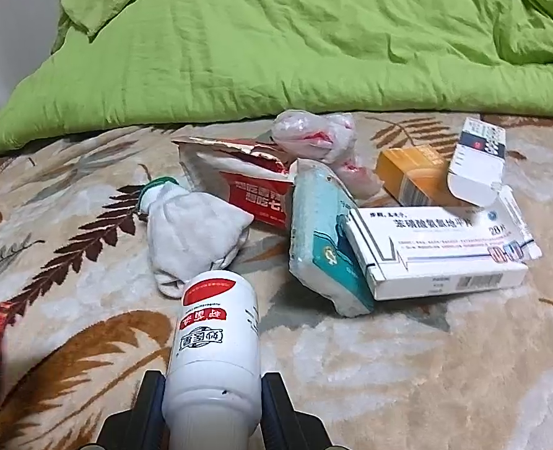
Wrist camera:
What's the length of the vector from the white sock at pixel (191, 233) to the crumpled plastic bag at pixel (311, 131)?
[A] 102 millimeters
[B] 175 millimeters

A

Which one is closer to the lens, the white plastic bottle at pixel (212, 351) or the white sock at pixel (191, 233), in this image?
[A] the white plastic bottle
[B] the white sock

A

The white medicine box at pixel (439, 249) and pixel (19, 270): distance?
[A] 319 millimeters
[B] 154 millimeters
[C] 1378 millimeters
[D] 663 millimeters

A

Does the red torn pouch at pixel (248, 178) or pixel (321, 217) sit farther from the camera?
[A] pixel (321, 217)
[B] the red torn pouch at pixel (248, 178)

B

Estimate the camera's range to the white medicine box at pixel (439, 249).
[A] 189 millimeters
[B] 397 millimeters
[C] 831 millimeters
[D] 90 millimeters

A

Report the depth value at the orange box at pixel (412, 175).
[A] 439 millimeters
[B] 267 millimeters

B

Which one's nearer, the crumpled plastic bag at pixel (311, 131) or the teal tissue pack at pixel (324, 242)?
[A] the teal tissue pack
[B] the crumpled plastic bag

A

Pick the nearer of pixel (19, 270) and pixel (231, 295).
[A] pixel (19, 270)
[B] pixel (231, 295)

B

